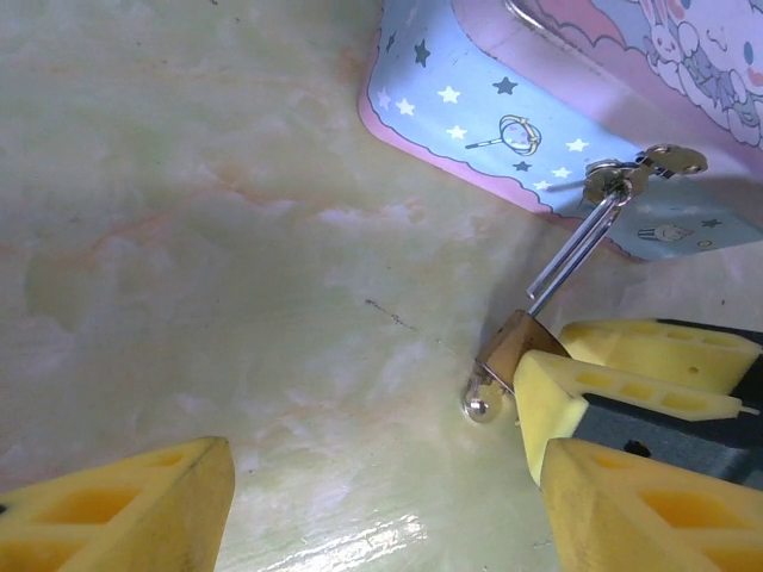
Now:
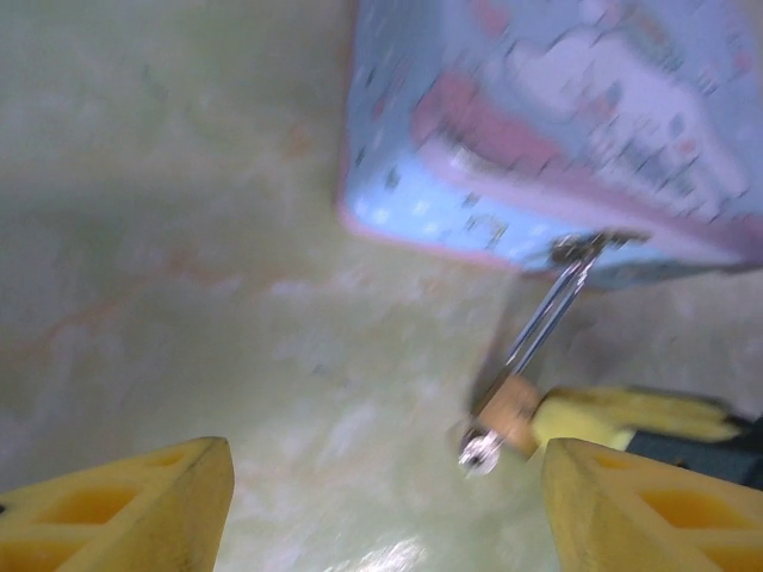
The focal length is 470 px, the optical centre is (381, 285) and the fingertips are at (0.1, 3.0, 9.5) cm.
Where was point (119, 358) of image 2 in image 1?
[168, 274]
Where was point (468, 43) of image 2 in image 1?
out of view
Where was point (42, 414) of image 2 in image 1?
[89, 325]
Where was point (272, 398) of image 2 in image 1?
[324, 329]
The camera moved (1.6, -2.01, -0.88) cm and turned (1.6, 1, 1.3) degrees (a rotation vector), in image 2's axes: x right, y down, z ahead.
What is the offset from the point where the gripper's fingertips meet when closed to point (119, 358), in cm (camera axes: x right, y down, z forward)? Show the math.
In image 1: (168, 274)
Lens distortion: small
Corrected for the turn = (168, 274) rotated by (-1.6, -1, -1.3) degrees = (158, 292)
Parallax in y = 292 − 358 = -66 px
Pixels from centre = 292 − 285 = 7 px
Depth = (focal length × move down − pixels from centre × move ahead) / parallax = (470 × (-2.01) − 7 × (-0.88)) / (-66) = (-944.7 − (-6.16)) / (-66) = -938.54 / (-66) = 14.2 cm
Right of the camera = (x − centre x) × depth / focal length = (119 − 381) × 14.2 / 470 = -7.9 cm
Down from the camera = (y − centre y) × depth / focal length = (358 − 285) × 14.2 / 470 = 2.2 cm
From the fingertips = (right, down, depth) − fingertips = (-7.9, 2.2, 14.2) − (0.1, 3.0, 9.5) = (-8.0, -0.8, 4.7) cm
Between the fingers? no
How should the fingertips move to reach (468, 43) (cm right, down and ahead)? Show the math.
In image 1: out of view, so can't triangulate
Estimated depth ≈ 12.8 cm
Right of the camera = (x − centre x) × depth / focal length = (468 − 381) × 12.8 / 470 = 2.4 cm
Down from the camera = (y − centre y) × depth / focal length = (43 − 285) × 12.8 / 470 = -6.6 cm
From the fingertips = (right, down, depth) − fingertips = (2.4, -6.6, 12.8) − (0.1, 3.0, 9.5) = (2.3, -9.6, 3.3) cm
Between the fingers? no
